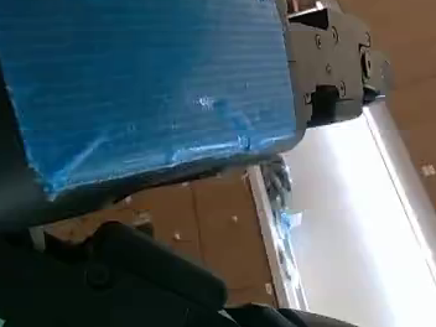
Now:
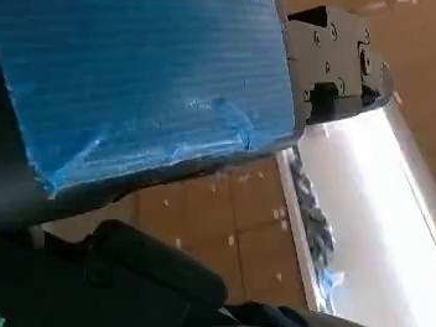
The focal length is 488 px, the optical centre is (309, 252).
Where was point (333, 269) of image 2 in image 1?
[291, 209]
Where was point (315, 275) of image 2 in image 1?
[272, 217]
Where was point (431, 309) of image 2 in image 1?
[388, 247]
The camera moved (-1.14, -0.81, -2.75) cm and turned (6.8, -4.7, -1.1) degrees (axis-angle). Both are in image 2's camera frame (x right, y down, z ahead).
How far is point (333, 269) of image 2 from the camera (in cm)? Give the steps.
Match in image 1: (291, 209)
Lens distortion: small
Corrected for the turn = (291, 209) rotated by (-6.8, 4.7, 1.1) degrees = (331, 267)
Shift in x = 331 − 333 = -2 px, too small to triangulate
Depth ≈ 230.9 cm
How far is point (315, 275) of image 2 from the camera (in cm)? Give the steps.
Match in image 1: (272, 217)
Lens distortion: small
Corrected for the turn = (272, 217) rotated by (-6.8, 4.7, 1.1) degrees = (312, 275)
Shift in x = 312 − 315 = -3 px, too small to triangulate
Depth ≈ 222.5 cm
